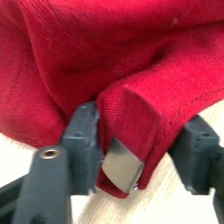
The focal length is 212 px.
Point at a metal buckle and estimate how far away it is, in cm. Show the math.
Location: (122, 165)
Edge pixels: (106, 154), (137, 180)
Span in pixels = sqrt((137 - 106)**2 + (180 - 154)**2) = 40 px
Real span ~ 1.7 cm
Depth = focal length * real span / span in pixels = 212 * 1.7 / 40 = 9.0 cm
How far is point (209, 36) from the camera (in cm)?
8.5
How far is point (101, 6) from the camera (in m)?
0.083
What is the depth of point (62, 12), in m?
0.076
